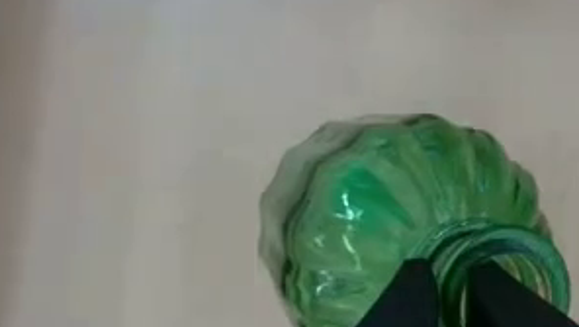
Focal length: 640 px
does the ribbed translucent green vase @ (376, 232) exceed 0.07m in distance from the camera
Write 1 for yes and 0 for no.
1
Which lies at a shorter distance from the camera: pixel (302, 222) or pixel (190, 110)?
That would be pixel (302, 222).
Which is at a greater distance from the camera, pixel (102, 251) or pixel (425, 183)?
It's pixel (102, 251).
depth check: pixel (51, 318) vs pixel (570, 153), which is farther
Pixel (51, 318) is the farther one.
